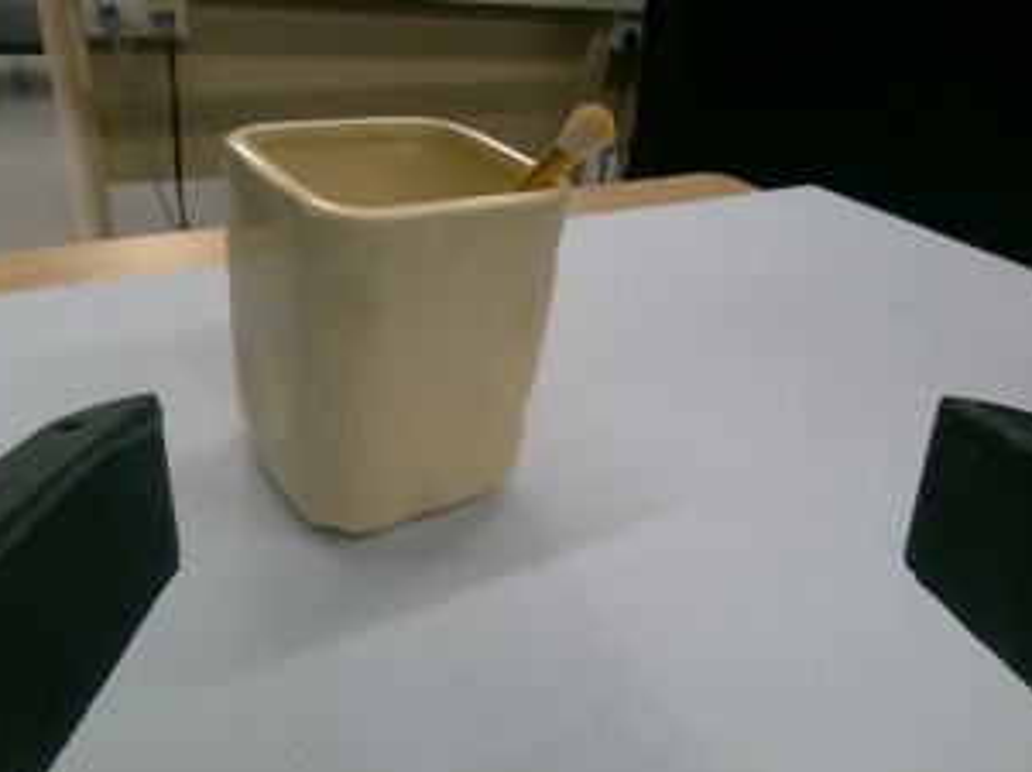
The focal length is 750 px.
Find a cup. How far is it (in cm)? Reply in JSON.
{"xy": [389, 324], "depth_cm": 19.3}
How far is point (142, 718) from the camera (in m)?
0.18
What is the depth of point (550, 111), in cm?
188.7
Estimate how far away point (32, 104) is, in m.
3.08
